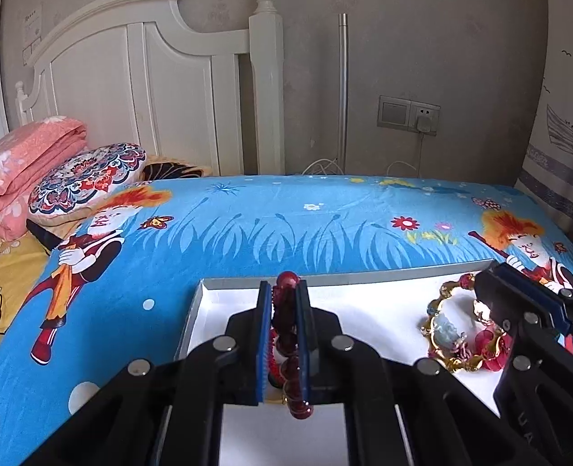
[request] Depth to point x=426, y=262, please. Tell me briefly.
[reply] 28.5 cm, roughly.
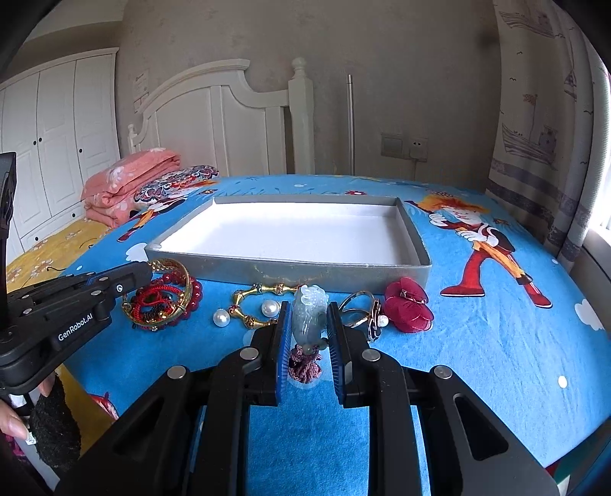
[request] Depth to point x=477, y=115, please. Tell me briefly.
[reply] 55.8 cm, roughly.
